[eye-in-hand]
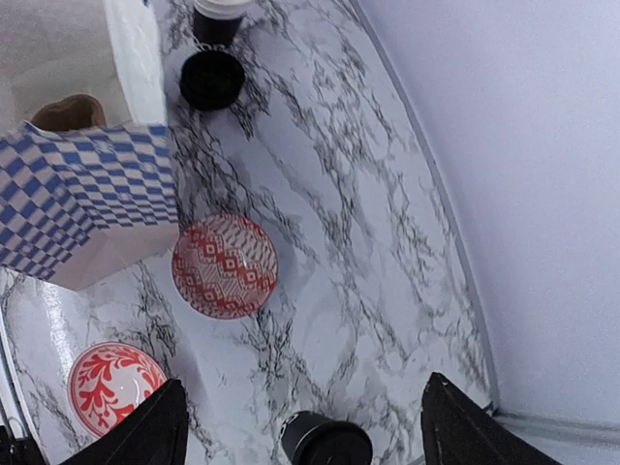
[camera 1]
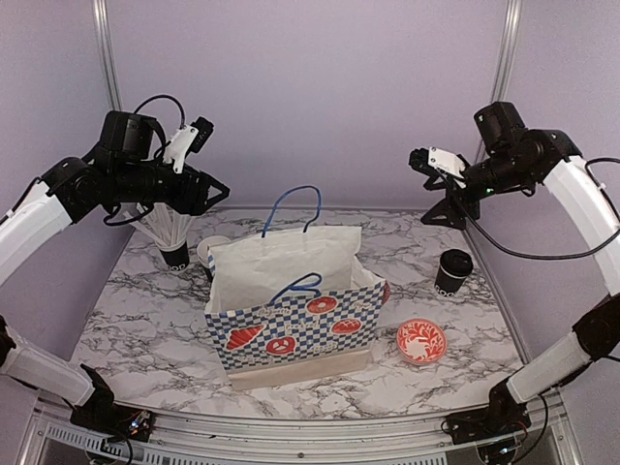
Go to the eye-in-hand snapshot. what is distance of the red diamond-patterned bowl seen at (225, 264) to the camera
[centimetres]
40.1 cm
